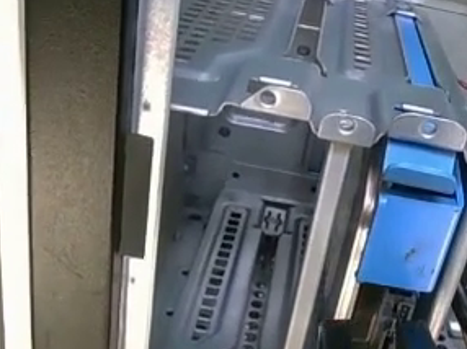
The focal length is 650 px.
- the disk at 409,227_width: 2 cm
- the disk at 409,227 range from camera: 16 cm
